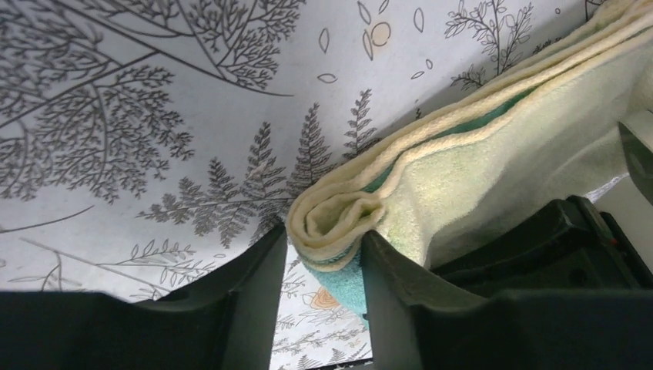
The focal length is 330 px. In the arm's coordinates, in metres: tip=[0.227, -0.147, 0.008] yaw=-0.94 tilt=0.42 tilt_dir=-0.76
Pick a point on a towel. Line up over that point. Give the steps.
Towel: pixel (517, 148)
Spot straight below the gripper: (322, 231)
Gap right in the picture ≈ 0.096 m
Gap up in the picture ≈ 0.024 m
Picture right, in the arm's axes = (cos(yaw), sin(yaw)) = (cos(-0.94), sin(-0.94)) = (0.590, -0.808)
Picture up, in the arm's axes = (-sin(yaw), cos(yaw)) = (0.808, 0.590)
Move = gap right · picture right + gap up · picture up = 0.096 · (0.590, -0.808) + 0.024 · (0.808, 0.590) = (0.076, -0.063) m
New position = tip + move = (0.227, -0.147) + (0.076, -0.063) = (0.303, -0.210) m
Distance to move = √(0.076² + (-0.063)²) = 0.099 m
Lined up before the move (within 0.02 m)? 0.099 ≥ 0.02, so no
